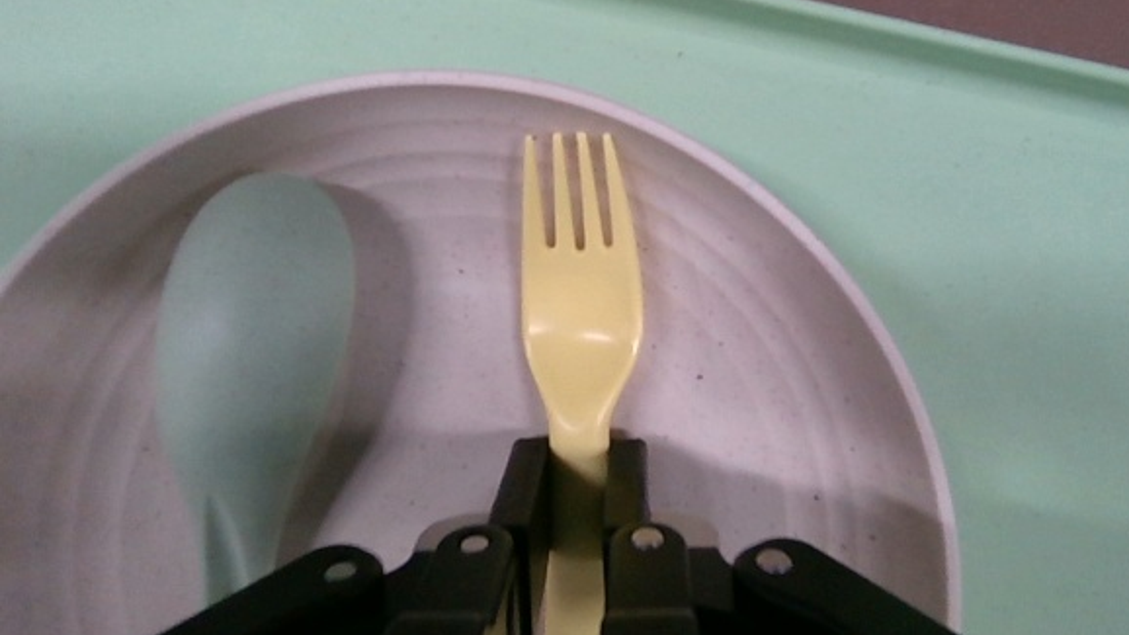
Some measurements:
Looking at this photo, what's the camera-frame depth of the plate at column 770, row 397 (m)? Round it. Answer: 0.17m
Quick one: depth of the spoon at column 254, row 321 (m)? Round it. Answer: 0.14m
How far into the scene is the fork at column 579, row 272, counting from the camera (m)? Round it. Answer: 0.15m
